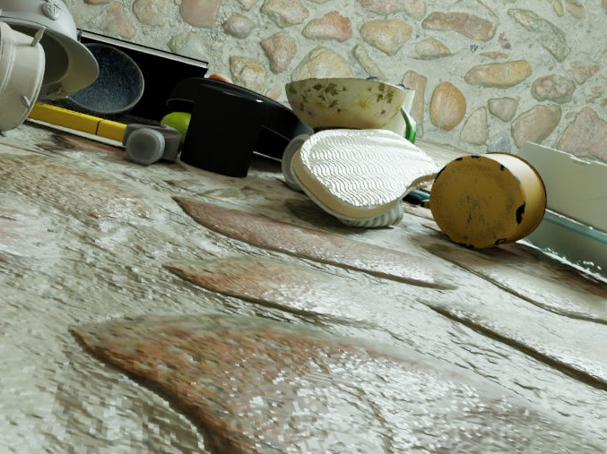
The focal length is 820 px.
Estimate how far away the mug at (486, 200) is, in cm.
87.1
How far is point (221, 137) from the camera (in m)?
0.898
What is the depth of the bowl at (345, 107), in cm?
97.3
